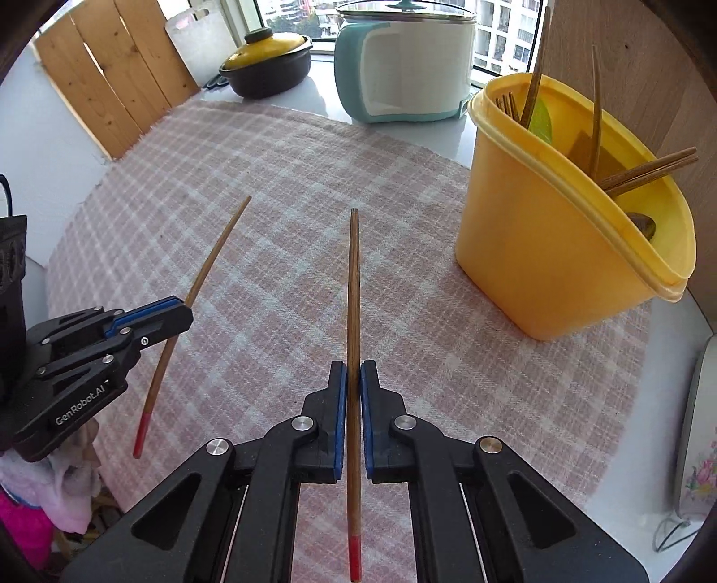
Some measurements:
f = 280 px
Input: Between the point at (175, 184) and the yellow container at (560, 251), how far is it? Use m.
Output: 0.42 metres
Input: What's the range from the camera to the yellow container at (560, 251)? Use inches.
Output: 4 inches
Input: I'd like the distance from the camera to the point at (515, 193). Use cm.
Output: 10 centimetres
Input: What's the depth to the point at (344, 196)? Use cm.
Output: 25 centimetres
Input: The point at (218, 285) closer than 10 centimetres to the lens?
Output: no
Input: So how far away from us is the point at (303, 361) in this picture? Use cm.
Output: 20 centimetres
